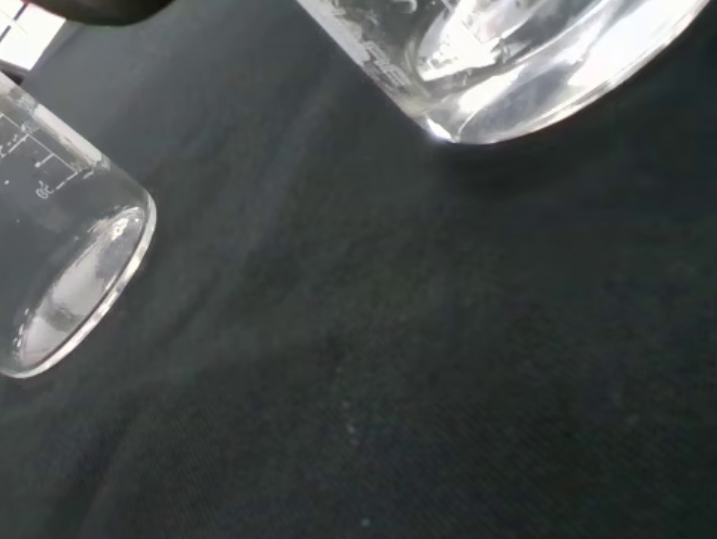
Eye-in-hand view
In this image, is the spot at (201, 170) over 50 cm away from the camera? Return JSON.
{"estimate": false}
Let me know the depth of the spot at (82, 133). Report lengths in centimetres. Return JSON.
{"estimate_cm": 38}
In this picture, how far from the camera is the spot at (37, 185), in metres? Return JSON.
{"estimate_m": 0.22}
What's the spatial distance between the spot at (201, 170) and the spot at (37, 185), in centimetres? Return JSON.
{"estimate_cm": 4}
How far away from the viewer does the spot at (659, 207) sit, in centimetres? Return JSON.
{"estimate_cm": 11}
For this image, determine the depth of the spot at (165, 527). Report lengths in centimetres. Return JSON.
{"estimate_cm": 14}
